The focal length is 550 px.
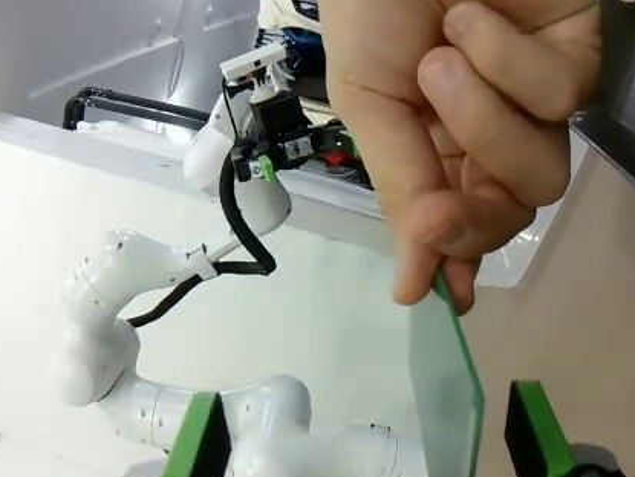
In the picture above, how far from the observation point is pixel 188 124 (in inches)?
84.96

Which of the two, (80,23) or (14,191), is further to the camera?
(80,23)

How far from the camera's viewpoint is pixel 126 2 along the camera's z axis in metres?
3.033

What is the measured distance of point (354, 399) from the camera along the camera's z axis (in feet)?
6.948

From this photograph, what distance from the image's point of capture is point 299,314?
201.3cm

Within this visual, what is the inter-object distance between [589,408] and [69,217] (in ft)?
6.441

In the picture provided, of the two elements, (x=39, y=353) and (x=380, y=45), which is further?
(x=39, y=353)

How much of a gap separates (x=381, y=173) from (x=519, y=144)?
47mm

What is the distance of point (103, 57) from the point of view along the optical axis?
2996mm

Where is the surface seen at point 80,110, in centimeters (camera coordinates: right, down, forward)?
(-100.4, -53.4, 213.9)

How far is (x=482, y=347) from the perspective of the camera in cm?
63.6

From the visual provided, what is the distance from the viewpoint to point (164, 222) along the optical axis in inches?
73.73

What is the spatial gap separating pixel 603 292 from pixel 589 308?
0.84 inches

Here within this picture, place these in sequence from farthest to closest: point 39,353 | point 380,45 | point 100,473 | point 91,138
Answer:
point 100,473, point 39,353, point 91,138, point 380,45

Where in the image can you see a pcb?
(449, 392)

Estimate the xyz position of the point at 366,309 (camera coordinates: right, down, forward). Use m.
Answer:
(0.175, 0.256, 1.971)

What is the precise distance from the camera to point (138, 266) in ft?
2.658

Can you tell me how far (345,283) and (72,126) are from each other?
1315mm
